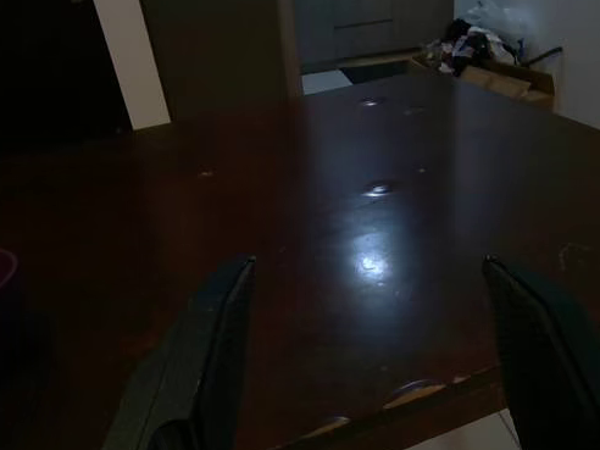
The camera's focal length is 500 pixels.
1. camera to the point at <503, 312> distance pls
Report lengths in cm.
The camera is 9.9cm from the point at <503, 312>.
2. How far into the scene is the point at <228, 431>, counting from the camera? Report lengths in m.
Somewhere near 0.084m.
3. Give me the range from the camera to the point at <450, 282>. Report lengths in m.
Around 0.388m.
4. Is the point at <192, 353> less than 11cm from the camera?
Yes.
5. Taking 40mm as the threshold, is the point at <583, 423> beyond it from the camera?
Yes.
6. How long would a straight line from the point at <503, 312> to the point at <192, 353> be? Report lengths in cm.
Estimated: 6.1cm.
